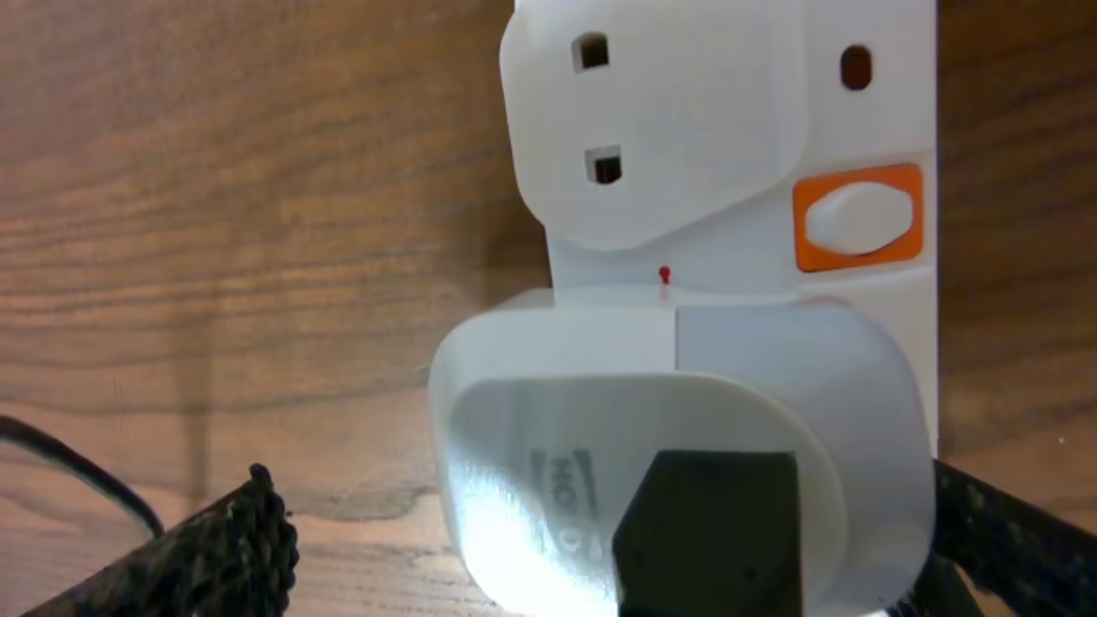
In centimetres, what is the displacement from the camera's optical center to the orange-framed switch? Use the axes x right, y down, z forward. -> (5.0, -1.4, 8.8)
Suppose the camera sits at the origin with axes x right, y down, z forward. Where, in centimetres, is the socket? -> (5.1, -3.1, 8.4)
